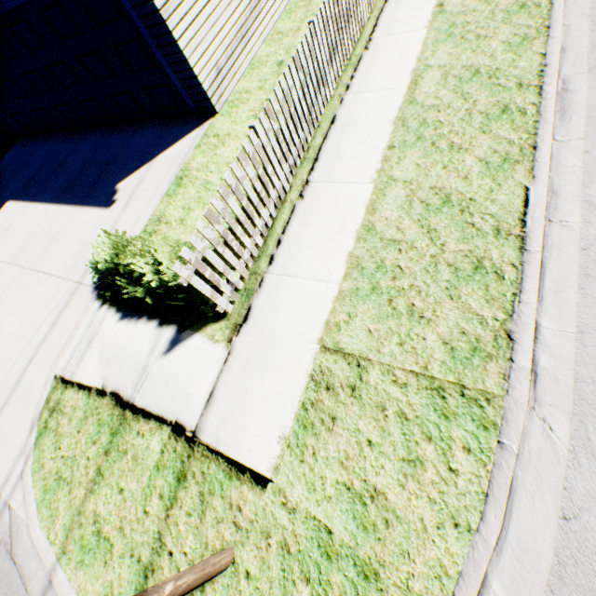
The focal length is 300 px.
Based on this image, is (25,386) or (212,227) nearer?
(212,227)

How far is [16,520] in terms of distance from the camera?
405cm

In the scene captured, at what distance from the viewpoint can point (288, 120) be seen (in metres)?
4.78

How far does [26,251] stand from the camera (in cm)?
739

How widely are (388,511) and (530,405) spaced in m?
1.67

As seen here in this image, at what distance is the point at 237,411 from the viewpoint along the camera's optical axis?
11.9 feet

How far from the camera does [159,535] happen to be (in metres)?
3.27

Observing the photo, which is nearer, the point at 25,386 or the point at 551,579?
the point at 551,579

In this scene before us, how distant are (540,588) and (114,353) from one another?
553 centimetres

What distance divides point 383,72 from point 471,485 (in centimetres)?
669

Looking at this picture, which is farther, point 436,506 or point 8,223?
point 8,223

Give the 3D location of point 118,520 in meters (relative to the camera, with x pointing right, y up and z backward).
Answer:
(-2.11, -2.61, -3.50)

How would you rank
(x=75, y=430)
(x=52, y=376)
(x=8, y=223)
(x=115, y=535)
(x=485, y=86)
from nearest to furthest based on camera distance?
(x=115, y=535), (x=75, y=430), (x=485, y=86), (x=52, y=376), (x=8, y=223)

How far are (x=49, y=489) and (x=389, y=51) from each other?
9.25 m

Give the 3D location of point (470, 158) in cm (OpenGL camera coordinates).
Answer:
(239, 193, -412)

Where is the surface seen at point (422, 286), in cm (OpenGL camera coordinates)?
(148, 14, -354)

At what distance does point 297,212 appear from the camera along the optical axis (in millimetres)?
4773

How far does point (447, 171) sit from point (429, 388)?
300 cm

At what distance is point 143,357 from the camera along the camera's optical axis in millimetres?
4488

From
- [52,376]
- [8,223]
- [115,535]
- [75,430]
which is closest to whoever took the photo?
[115,535]

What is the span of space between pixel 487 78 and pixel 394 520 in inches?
243

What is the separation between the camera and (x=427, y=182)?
4.18 metres

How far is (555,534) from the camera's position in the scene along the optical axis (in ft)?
7.77
